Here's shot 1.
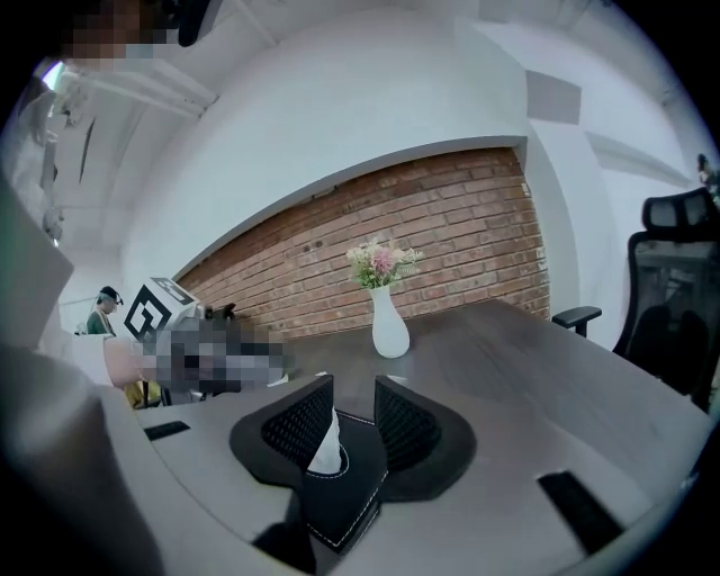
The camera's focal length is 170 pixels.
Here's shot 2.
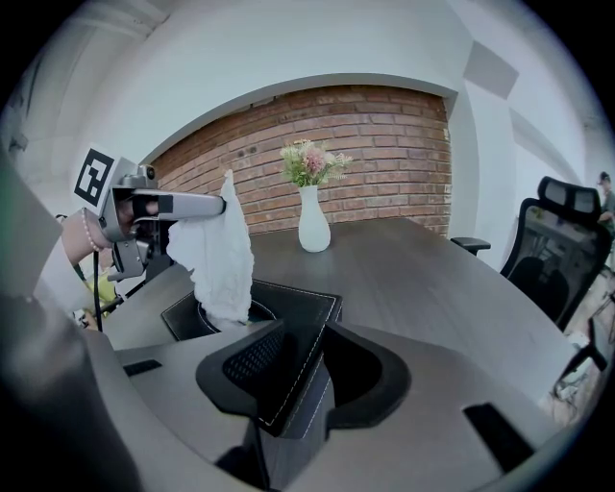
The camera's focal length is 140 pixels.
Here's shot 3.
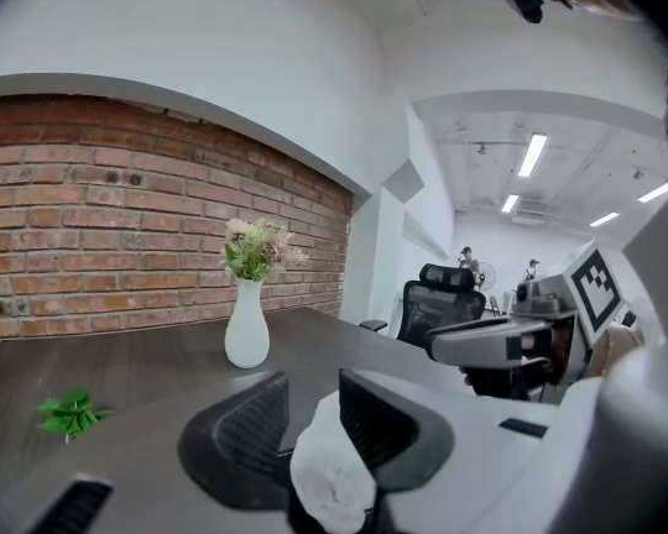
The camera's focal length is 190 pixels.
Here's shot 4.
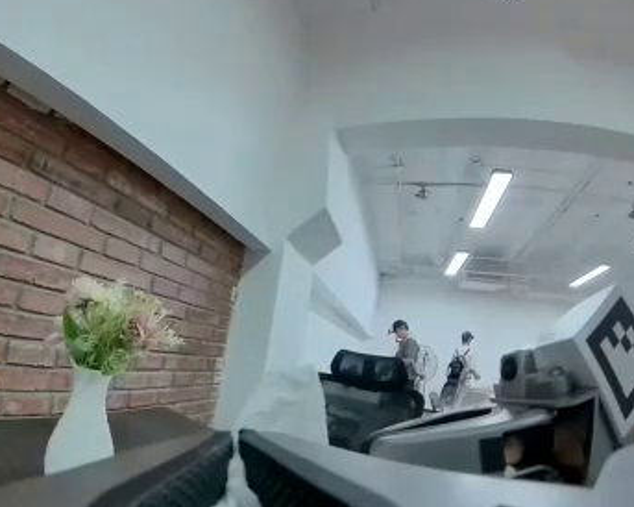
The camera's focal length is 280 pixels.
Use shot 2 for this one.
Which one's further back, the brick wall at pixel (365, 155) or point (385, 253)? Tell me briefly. The brick wall at pixel (365, 155), I'd say.
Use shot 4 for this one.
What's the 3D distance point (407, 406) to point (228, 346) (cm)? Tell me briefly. ~83.0 cm
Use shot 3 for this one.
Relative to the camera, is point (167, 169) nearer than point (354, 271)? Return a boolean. true
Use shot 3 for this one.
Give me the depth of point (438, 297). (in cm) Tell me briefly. 114.1 cm or so.
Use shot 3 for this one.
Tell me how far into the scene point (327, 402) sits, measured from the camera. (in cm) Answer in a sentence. It's roughly 15.1 cm from the lens.
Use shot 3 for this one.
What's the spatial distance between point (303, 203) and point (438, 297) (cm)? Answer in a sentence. It comes to 99.9 cm.
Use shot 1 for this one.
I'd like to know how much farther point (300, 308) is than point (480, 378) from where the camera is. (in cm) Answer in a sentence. Point (300, 308) sits 60.1 cm further back.
